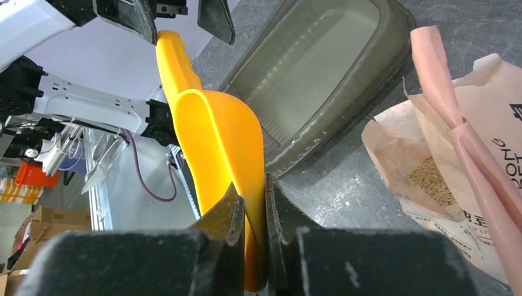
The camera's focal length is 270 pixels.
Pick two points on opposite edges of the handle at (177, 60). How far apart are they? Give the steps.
Actual span ≈ 2.5 cm
Edges: (158, 67), (188, 57)
Apparent span = sqrt((188 - 158)^2 + (67 - 57)^2) = 32 px
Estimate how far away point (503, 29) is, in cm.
36.2
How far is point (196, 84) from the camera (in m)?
0.190
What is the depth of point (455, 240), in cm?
27.3
